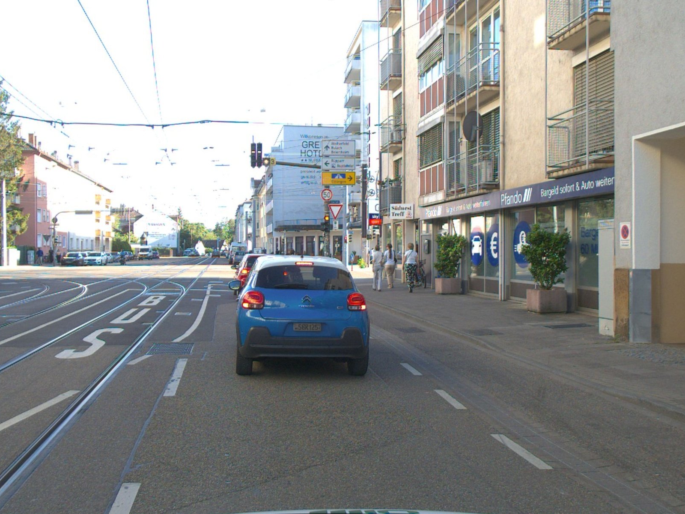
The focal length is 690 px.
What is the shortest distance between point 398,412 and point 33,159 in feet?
258

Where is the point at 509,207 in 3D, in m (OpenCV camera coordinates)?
(4.49, -1.27, 18.69)

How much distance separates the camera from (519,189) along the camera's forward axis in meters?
17.4

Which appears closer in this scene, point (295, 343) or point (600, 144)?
point (295, 343)

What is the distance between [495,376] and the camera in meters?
8.88

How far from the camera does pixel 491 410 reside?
277 inches

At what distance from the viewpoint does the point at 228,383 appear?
8.24 meters

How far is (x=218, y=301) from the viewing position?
70.9ft

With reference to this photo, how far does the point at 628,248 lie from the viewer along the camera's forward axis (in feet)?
36.7

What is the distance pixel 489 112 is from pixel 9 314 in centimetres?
1428

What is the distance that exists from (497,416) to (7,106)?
2786 inches

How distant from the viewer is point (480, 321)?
1467cm

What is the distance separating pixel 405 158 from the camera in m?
29.9

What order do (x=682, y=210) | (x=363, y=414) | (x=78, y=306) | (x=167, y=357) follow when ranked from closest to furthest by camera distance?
1. (x=363, y=414)
2. (x=167, y=357)
3. (x=682, y=210)
4. (x=78, y=306)

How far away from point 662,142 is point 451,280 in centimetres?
1175

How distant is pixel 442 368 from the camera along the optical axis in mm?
9688

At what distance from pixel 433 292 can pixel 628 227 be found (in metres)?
12.8

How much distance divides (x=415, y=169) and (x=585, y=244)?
1356 centimetres

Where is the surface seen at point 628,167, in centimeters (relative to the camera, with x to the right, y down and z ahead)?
(459, -136, 1118)

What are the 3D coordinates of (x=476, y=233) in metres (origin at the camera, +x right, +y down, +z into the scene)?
(4.24, -0.72, 22.00)

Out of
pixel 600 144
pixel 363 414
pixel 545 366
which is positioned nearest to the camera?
pixel 363 414

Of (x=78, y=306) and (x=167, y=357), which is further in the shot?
(x=78, y=306)
